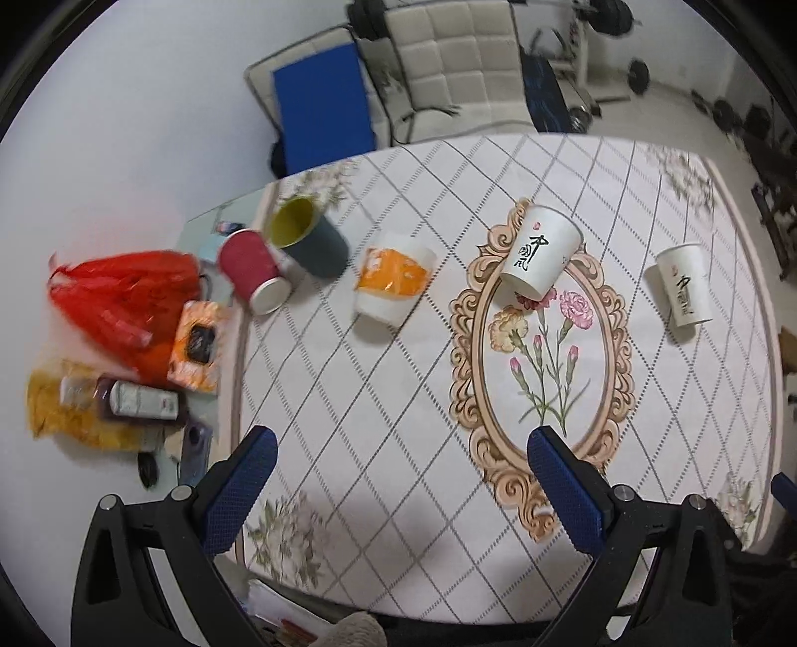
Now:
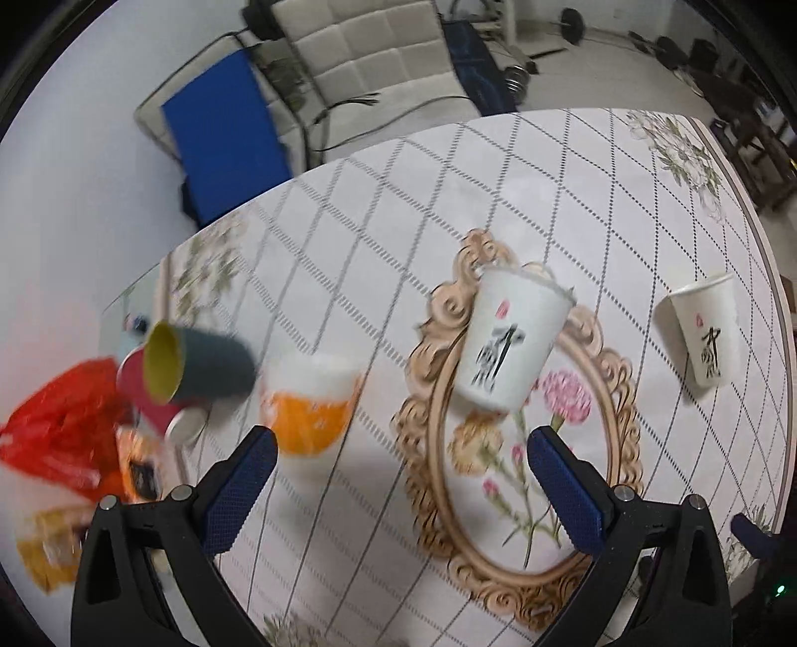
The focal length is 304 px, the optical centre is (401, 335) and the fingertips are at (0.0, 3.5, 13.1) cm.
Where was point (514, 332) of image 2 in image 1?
[543, 239]
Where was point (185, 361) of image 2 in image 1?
[316, 223]
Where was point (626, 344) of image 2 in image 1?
[621, 287]
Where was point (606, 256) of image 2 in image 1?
[612, 230]
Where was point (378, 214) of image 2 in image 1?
[461, 178]
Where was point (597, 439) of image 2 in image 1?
[597, 345]
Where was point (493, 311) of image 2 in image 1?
[531, 226]
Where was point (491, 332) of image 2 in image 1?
[529, 237]
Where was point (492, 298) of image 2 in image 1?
[531, 220]
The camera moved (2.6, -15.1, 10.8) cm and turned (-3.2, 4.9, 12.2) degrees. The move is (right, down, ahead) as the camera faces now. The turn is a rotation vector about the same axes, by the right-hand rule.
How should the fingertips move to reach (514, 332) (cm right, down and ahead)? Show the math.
Same point in image 1: (543, 239)
Lens distortion: too large to triangulate
Depth by eye ≈ 21.0 cm
Right of the camera ≈ 8.2 cm
Down from the camera ≈ -0.2 cm
From the fingertips = (right, down, depth) − fingertips = (8.2, -0.2, 21.0) − (0.0, 3.5, 13.1) = (8.2, -3.7, 7.9) cm
Would the fingertips close on that exact spot? no
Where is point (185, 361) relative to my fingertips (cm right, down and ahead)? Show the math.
Same point in image 1: (316, 223)
Lens distortion: too large to triangulate
Depth by eye ≈ 21.3 cm
Right of the camera ≈ -18.7 cm
Down from the camera ≈ 2.2 cm
From the fingertips = (right, down, depth) − fingertips = (-18.7, 2.2, 21.3) − (0.0, 3.5, 13.1) = (-18.7, -1.3, 8.2) cm
Would the fingertips close on that exact spot? no
